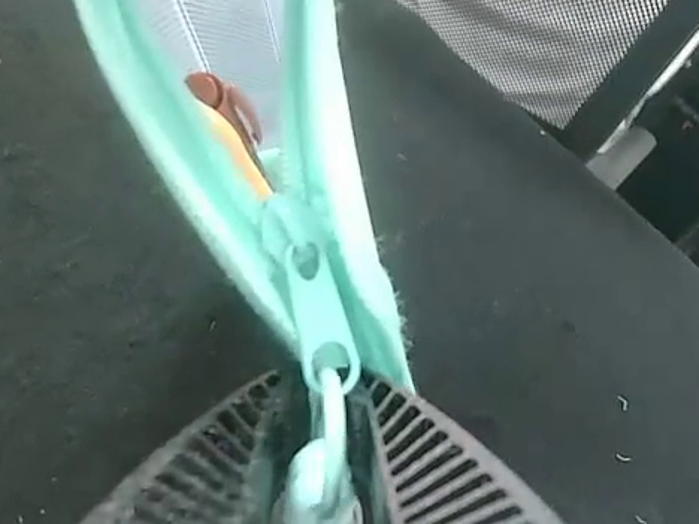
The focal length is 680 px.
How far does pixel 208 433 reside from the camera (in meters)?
0.108

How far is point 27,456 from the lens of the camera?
22.5cm

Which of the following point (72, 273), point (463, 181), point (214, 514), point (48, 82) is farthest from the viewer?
point (463, 181)

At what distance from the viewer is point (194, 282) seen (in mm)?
294

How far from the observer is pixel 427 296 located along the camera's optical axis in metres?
0.343

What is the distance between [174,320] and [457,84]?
0.311 metres

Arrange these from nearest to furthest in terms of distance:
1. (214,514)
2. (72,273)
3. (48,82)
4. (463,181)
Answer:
(214,514) < (72,273) < (48,82) < (463,181)

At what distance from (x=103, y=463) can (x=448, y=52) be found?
1.336 feet

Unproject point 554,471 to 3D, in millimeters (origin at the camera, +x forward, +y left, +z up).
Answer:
(300, -93, -94)

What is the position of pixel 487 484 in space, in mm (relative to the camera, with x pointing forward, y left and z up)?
(96, -20, -32)

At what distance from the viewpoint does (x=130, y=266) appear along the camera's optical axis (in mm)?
288

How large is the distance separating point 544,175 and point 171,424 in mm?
316

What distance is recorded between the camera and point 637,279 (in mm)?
423

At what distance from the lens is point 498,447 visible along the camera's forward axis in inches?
11.71

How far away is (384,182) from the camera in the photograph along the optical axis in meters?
0.392

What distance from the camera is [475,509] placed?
0.092 meters

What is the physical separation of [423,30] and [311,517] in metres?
0.483

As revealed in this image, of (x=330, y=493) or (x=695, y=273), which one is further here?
(x=695, y=273)

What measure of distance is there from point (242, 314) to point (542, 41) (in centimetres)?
51.9

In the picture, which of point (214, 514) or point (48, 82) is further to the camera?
point (48, 82)

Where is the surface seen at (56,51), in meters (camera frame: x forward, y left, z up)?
(0.358, 0.150, 0.108)

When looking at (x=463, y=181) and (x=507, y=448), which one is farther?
(x=463, y=181)

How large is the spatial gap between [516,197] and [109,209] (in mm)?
249
